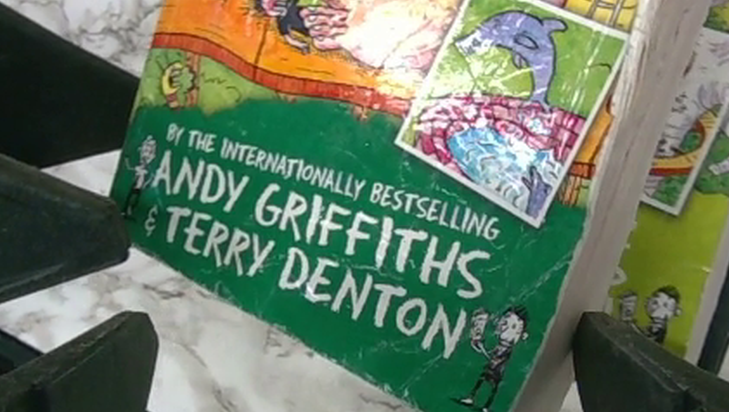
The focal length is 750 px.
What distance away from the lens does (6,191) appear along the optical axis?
14.9 centimetres

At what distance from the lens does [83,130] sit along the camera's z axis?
237 millimetres

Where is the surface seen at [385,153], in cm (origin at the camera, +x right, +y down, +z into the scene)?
(0.4, -1.1, 15.3)

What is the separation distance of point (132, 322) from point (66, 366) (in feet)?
0.09

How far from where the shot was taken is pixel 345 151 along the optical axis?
158 mm

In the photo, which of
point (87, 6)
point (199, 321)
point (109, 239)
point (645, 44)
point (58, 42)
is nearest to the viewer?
point (645, 44)

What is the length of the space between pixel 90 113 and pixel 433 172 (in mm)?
134

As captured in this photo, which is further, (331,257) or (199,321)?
(199,321)

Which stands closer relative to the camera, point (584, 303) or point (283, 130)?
point (584, 303)

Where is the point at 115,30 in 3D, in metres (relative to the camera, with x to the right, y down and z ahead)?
(-0.147, -0.103, 0.452)

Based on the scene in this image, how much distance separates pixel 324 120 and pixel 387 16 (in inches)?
0.99

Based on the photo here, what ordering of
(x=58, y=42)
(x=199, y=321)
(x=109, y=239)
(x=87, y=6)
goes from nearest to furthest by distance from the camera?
(x=109, y=239) < (x=58, y=42) < (x=199, y=321) < (x=87, y=6)

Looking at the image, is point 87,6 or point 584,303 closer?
point 584,303

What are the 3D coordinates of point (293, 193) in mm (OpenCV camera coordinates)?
(-15, -3, 164)

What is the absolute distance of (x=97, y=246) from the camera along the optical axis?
0.16 m

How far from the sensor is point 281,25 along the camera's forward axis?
0.17 m

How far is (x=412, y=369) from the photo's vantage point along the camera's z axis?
0.472 feet

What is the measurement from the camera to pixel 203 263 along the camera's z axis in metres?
0.17

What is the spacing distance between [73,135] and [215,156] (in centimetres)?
8.3

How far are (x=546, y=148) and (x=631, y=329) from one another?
3.5cm

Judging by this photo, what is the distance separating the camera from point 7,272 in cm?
15.5

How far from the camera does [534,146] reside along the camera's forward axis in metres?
0.14

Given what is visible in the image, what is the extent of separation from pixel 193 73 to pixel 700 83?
0.12 meters
